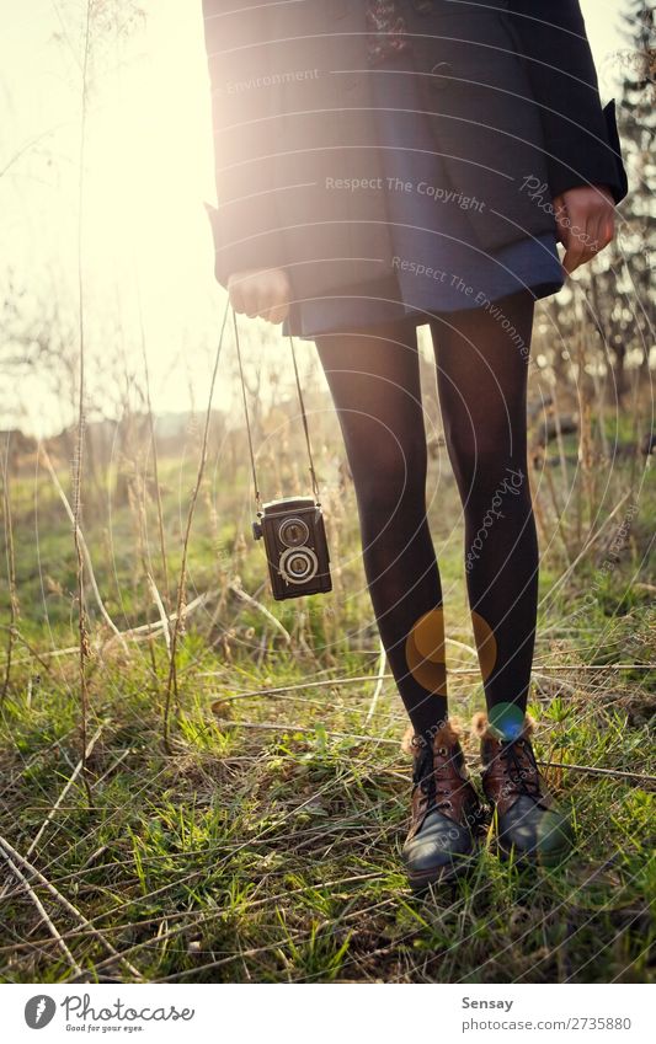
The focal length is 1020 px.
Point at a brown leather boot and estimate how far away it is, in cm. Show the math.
Position in the image: (441, 810)
Opposite edges: (436, 882), (447, 722)
Size in pixels = sqrt((447 - 436)^2 + (882 - 722)^2) = 160 px
True size ≈ 19.5 cm
Depth = focal length * true size / size in pixels = 1020 * 19.5 / 160 = 124.3 cm
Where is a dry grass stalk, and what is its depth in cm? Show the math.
Position in the image: (185, 549)
Opposite edges: (166, 751), (225, 305)
Size in pixels = sqrt((225 - 166)^2 + (751 - 305)^2) = 450 px
True size ≈ 66.5 cm
Depth = focal length * true size / size in pixels = 1020 * 66.5 / 450 = 150.7 cm
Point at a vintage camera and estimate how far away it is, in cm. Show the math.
Position in the image: (294, 546)
Opposite edges: (284, 497), (304, 593)
Size in pixels = sqrt((304 - 284)^2 + (593 - 497)^2) = 98 px
True size ≈ 13.2 cm
Depth = focal length * true size / size in pixels = 1020 * 13.2 / 98 = 137.4 cm
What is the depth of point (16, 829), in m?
1.42
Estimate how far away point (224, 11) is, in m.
1.26
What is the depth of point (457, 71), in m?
1.17
